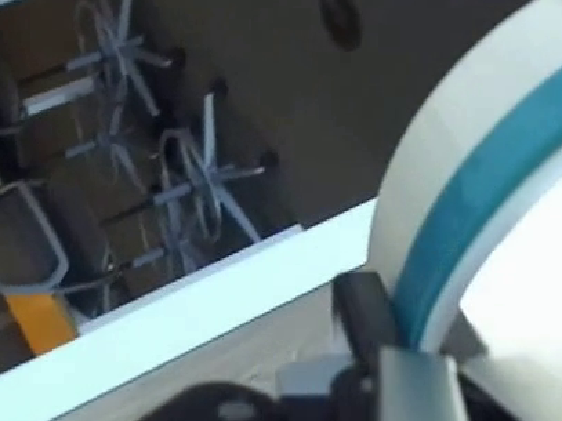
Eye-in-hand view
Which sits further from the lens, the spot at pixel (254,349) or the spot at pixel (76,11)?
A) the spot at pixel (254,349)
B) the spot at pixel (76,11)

B

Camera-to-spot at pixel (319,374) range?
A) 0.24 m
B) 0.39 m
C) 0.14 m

C

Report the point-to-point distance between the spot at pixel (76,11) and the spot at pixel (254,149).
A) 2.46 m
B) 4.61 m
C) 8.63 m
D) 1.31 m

D

